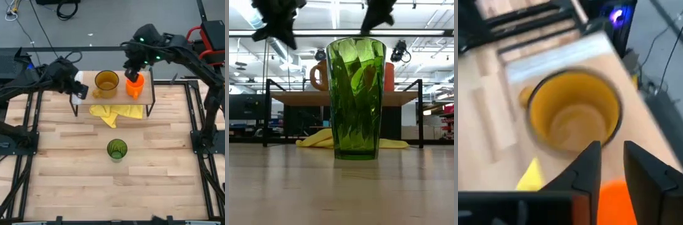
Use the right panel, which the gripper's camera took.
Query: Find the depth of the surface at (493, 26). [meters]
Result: 0.620 meters
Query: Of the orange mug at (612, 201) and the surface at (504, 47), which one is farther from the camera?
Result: the surface at (504, 47)
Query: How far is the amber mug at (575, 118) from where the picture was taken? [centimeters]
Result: 28.3 centimeters
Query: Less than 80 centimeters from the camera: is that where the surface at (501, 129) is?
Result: yes
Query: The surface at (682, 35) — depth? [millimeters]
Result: 1582 millimeters
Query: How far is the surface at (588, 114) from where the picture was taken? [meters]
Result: 0.280 meters
